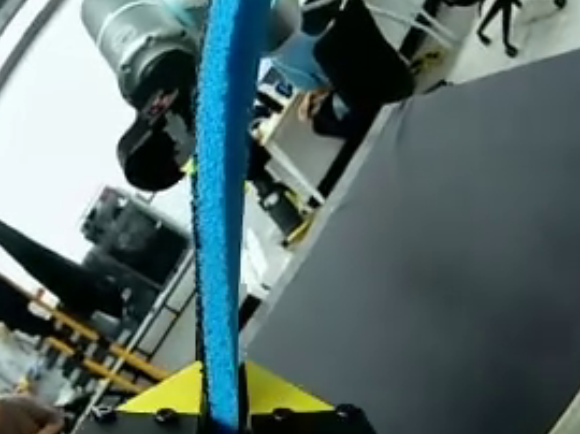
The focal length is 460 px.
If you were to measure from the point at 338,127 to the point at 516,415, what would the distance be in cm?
236.6

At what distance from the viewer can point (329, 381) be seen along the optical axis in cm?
58.3

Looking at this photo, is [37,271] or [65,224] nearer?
[37,271]

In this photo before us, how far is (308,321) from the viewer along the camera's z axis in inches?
29.50

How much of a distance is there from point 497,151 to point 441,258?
0.515 feet

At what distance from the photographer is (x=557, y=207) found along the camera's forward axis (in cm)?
39.9

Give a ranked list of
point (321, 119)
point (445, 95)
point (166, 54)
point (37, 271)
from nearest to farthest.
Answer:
point (166, 54), point (445, 95), point (37, 271), point (321, 119)

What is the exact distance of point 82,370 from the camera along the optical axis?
8.274ft

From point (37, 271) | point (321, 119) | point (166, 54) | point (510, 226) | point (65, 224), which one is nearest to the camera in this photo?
point (166, 54)

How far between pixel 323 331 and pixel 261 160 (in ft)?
1.21

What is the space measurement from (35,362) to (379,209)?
3.03 metres

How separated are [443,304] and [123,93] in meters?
0.40

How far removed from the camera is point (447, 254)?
52.7cm

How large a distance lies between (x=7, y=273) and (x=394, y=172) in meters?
2.57

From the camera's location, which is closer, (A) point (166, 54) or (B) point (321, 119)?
(A) point (166, 54)

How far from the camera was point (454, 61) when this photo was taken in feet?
8.93

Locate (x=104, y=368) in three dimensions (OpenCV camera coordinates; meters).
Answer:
(-1.096, 0.937, 2.480)

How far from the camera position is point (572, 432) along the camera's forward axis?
19.0 centimetres

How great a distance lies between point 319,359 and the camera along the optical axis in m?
0.64

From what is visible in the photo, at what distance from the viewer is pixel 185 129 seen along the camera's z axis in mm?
291

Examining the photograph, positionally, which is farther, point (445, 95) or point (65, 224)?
point (65, 224)

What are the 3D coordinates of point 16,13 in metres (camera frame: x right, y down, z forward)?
(-1.719, -1.299, 2.302)

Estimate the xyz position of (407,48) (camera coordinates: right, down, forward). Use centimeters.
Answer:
(99.0, -135.3, 345.9)
